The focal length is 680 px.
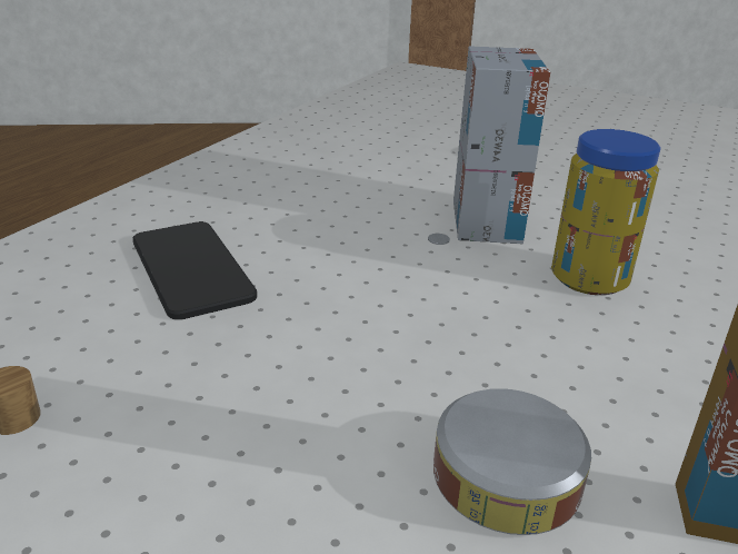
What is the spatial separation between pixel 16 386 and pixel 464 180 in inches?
16.01

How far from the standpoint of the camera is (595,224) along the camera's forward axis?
0.544 metres

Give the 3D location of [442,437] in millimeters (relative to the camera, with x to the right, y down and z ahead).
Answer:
(41, 89, 379)

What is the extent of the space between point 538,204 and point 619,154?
22.8 centimetres

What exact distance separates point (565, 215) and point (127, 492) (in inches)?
15.50

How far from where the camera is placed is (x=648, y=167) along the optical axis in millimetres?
523

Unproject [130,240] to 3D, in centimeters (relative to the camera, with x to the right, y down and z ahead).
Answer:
(-22.7, -3.4, 63.9)

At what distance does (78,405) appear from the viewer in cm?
44.0

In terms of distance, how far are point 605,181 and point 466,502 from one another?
284 millimetres

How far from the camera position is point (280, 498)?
380 mm

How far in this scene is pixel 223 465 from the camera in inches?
15.74

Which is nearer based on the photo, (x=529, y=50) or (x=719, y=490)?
(x=719, y=490)

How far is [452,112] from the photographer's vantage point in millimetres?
1032

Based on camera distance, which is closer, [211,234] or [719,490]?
[719,490]

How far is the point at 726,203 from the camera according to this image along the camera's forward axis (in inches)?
29.95

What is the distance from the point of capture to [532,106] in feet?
1.934

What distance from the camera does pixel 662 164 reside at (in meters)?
0.863

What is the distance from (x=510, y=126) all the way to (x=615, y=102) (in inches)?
23.52

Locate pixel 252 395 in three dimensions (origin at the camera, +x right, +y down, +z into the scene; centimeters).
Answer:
(-7.8, 7.9, 45.4)

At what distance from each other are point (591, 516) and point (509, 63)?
38.6 cm
